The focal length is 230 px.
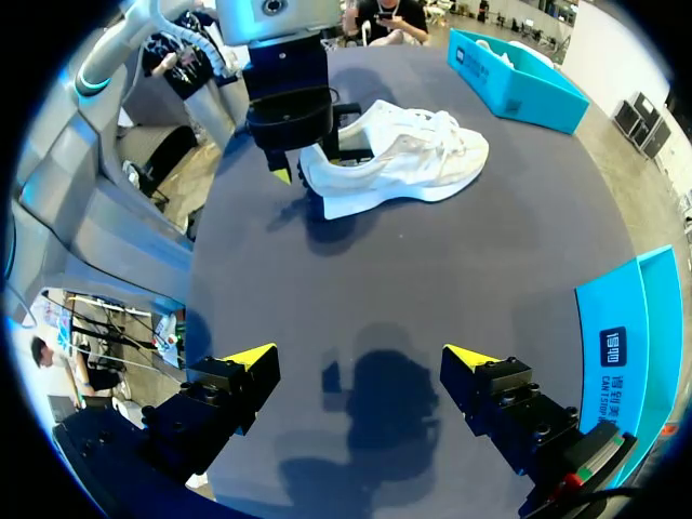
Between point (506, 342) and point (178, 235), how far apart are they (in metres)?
0.907

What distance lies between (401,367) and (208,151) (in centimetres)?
241.3

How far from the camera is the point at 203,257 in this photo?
328mm

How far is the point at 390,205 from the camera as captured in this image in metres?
0.319

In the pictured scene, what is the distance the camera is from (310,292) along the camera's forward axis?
290 millimetres

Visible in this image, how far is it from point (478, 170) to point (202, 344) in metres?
0.504

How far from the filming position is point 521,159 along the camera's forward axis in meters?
0.330

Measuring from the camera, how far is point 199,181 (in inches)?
59.36

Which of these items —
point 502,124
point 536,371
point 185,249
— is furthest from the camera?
point 185,249

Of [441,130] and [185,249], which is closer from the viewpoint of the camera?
[441,130]

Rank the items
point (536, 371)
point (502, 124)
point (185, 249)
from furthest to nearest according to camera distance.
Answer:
point (185, 249), point (502, 124), point (536, 371)

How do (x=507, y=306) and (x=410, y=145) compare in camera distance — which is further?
(x=507, y=306)

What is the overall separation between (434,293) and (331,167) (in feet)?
0.641

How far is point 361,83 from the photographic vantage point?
17.86 inches

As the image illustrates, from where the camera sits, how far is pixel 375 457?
211mm

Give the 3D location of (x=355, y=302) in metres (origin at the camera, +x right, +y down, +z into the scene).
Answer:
(-0.007, 0.045, 0.280)

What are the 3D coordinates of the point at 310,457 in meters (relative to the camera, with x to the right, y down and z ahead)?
(-0.066, 0.253, 0.216)

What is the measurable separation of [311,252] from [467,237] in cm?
21.8

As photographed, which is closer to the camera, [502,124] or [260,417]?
[260,417]

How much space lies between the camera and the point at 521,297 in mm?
255

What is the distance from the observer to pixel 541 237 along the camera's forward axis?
0.913 feet

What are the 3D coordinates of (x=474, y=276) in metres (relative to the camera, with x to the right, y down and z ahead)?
(0.149, 0.014, 0.273)

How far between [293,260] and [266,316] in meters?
0.087
